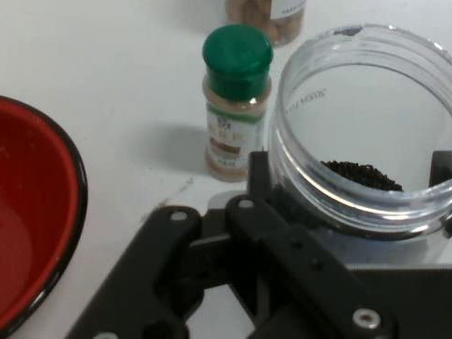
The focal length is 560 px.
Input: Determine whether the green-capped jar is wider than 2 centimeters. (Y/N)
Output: Y
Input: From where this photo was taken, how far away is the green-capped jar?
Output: 28.2 centimeters
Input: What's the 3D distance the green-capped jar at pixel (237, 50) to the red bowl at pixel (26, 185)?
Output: 14.5 centimeters
